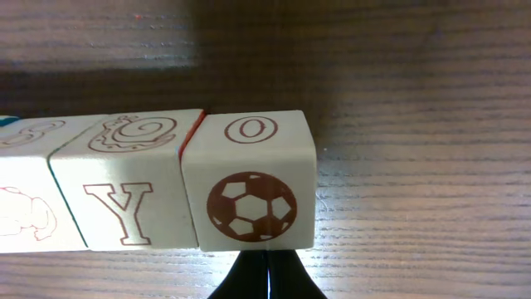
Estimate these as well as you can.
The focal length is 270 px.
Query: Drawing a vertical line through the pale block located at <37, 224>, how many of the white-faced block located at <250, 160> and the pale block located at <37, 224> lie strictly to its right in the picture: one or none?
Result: one
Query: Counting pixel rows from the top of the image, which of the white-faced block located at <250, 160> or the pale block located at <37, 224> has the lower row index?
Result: the white-faced block
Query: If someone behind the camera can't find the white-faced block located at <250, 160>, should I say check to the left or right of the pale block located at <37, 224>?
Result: right
